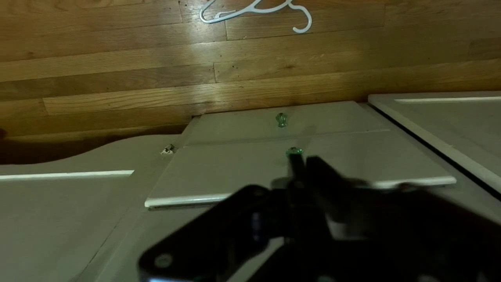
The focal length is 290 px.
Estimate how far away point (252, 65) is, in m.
0.836
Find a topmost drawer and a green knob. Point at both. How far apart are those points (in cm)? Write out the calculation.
Topmost drawer: pixel (339, 116), depth ≈ 71.3 cm
Green knob: pixel (280, 118), depth ≈ 68.5 cm
Offset across the image ≈ 14.9 cm
Depth offset = 71.3 - 68.5 = 2.8 cm
Total distance = √(offset across the image² + depth offset²) = √(14.9² + 2.8²) = 15.2 cm
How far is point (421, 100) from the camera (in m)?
0.766
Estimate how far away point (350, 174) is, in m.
0.442
